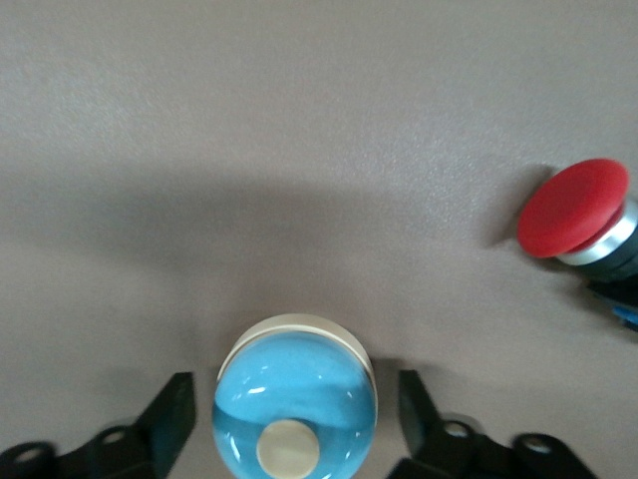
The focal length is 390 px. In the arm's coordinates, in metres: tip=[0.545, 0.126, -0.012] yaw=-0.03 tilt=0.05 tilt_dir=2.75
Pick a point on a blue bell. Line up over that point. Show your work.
Blue bell: pixel (296, 402)
Going straight down, the gripper lands at: (295, 381)
Offset right in the picture ~ 0.005 m
Offset up in the picture ~ 0.012 m (as if seen from straight overhead; perspective puts the point's pixel below the landing spot)
Picture right, in the arm's axes = (cos(yaw), sin(yaw)) = (cos(-0.03), sin(-0.03)) = (1.000, -0.030)
Picture up, in the arm's axes = (-sin(yaw), cos(yaw)) = (0.030, 1.000)
Move = offset right * picture right + offset up * picture up = 0.005 * (1.000, -0.030) + 0.012 * (0.030, 1.000) = (0.005, 0.012) m
New position = tip + move = (0.545, 0.126) + (0.005, 0.012) = (0.550, 0.138) m
Distance to move = sqrt(0.005**2 + 0.012**2) = 0.013 m
Lined up to begin with (within 0.02 m)? 0.013 < 0.02, so yes
